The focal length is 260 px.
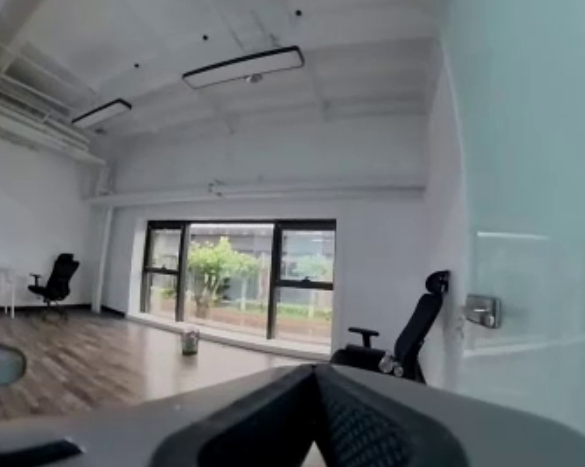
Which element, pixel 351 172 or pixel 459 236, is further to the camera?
pixel 351 172

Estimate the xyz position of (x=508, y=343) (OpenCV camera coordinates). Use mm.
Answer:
(516, 266, 489)

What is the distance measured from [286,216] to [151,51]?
2756 millimetres

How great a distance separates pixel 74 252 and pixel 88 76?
3273 millimetres

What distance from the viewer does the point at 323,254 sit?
3622mm

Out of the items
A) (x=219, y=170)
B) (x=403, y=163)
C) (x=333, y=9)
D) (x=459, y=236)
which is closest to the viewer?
(x=459, y=236)

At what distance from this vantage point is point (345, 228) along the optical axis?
3304 mm

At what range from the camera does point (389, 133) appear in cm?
307.4

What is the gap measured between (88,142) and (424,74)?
18.884 feet

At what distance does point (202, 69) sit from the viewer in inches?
89.99

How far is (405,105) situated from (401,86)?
267mm

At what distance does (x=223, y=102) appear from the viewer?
3572 millimetres

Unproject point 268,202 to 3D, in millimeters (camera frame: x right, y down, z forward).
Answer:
(-346, -460, 3830)

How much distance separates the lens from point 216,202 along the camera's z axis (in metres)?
4.19

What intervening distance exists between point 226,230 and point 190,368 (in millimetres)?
2280

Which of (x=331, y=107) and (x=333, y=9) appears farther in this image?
(x=331, y=107)

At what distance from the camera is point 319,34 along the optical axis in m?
2.31

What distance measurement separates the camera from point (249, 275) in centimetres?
403.9

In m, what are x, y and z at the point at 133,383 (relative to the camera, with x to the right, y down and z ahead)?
(-1.439, 1.335, 2.000)

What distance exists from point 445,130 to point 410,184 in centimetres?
111.4

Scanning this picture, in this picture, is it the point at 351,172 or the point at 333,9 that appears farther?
the point at 351,172

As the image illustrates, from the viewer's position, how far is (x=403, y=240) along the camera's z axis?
117.41 inches

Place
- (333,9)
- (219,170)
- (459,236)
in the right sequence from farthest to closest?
1. (219,170)
2. (333,9)
3. (459,236)
